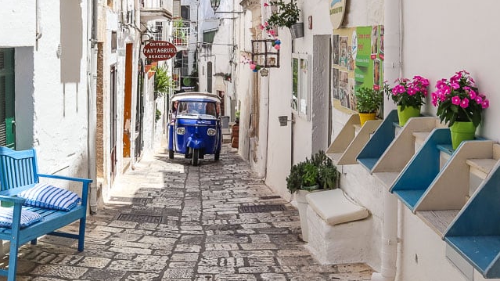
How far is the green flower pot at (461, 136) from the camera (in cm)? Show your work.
Edges: (457, 121), (457, 148)
Actual size ≈ 17.1 cm
Apparent size = 148 - 121 = 27 px
Focal length ≈ 670 px
Depth = focal length * actual size / apparent size = 670 * 17.1 / 27 = 424.3 cm
